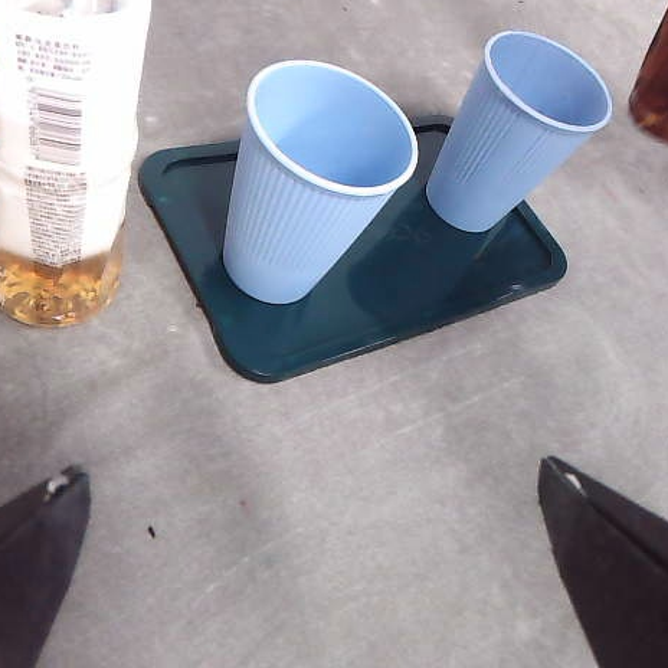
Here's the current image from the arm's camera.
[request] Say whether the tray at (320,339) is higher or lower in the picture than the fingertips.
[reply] higher
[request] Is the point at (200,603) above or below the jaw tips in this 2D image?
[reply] below
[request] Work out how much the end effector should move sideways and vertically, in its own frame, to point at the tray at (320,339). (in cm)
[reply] 0.1 centimeters right / 6.6 centimeters down
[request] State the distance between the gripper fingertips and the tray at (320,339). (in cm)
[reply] roughly 24.5 centimeters
